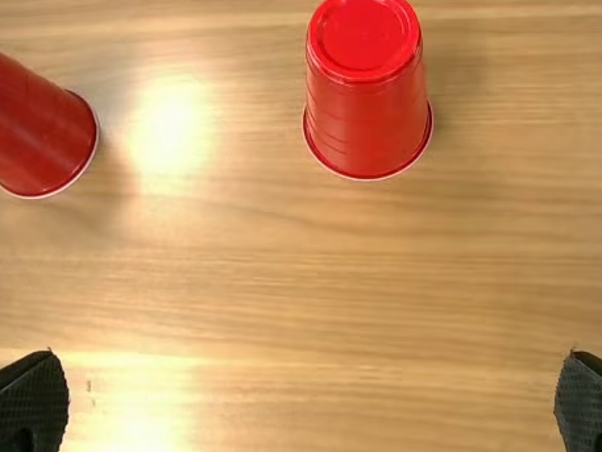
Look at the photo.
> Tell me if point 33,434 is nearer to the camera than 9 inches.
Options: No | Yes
Yes
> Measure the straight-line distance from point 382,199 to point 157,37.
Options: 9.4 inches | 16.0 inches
9.4 inches
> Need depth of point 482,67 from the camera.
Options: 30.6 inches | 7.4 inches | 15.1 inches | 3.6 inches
15.1 inches
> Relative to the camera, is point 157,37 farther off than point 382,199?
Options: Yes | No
Yes
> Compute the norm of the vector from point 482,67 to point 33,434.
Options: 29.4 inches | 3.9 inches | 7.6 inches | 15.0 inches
15.0 inches
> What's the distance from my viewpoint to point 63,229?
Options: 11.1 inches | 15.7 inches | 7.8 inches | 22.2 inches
15.7 inches
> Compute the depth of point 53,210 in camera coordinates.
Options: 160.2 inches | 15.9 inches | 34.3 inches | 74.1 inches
15.9 inches
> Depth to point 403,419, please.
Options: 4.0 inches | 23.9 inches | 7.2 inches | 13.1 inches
13.1 inches
